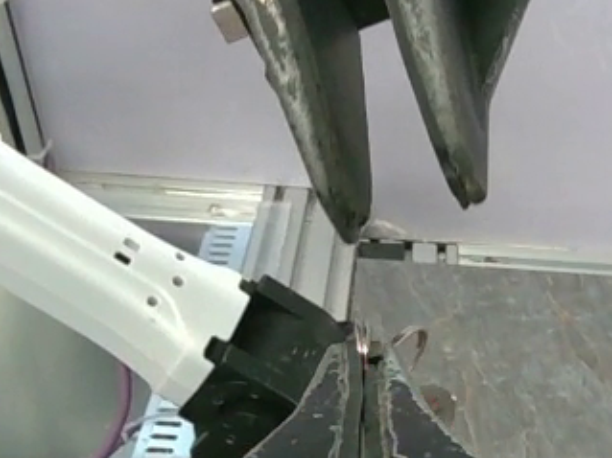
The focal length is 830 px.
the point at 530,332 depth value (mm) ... 623
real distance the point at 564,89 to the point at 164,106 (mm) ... 337
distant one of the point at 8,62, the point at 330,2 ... point at 8,62
